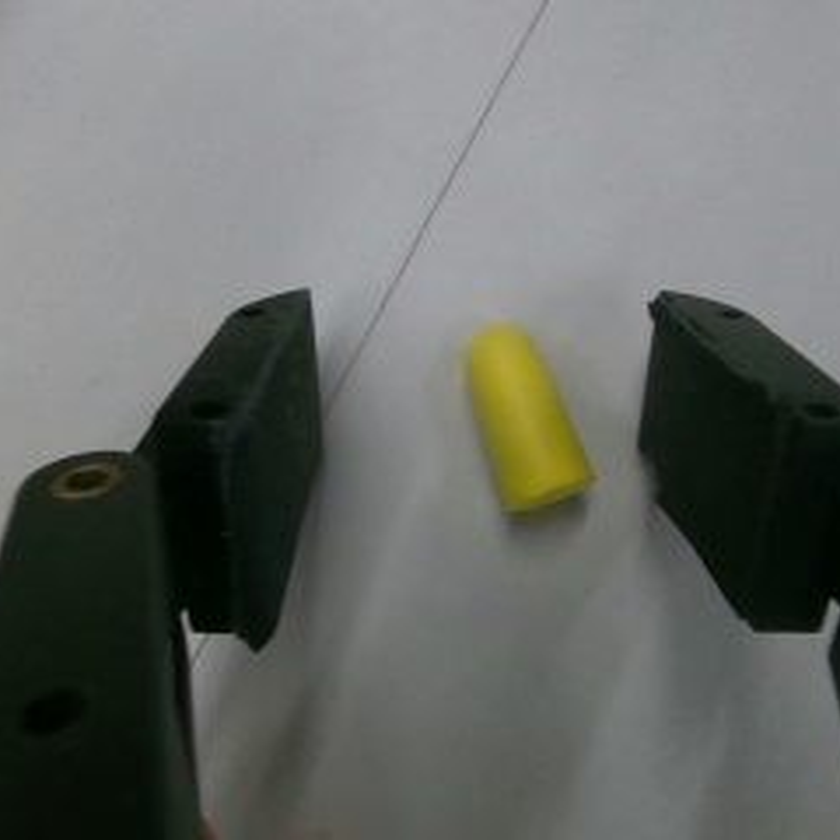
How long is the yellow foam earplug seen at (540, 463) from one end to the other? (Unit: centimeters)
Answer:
approx. 2.5 cm
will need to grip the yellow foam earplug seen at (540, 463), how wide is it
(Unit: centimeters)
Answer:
approx. 1.1 cm
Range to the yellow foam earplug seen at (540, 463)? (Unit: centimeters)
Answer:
approx. 9.6 cm
